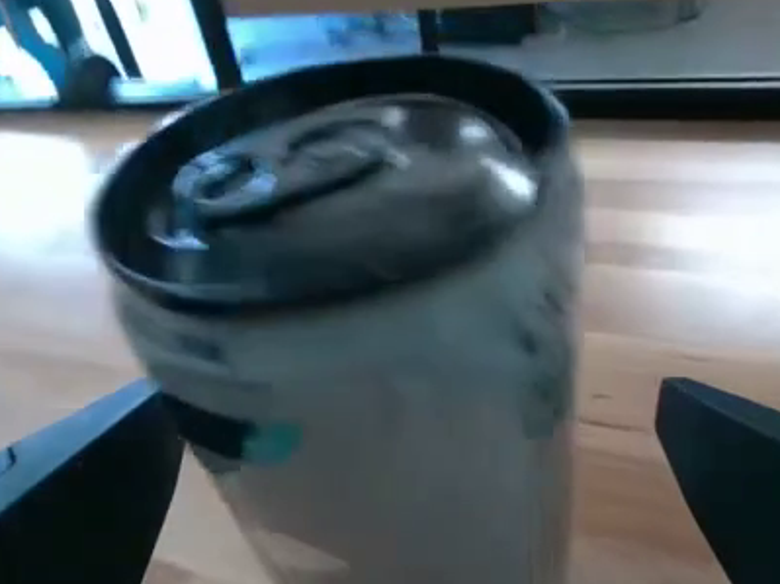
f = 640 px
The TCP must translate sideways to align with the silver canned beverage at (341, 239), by 1.4 cm left.
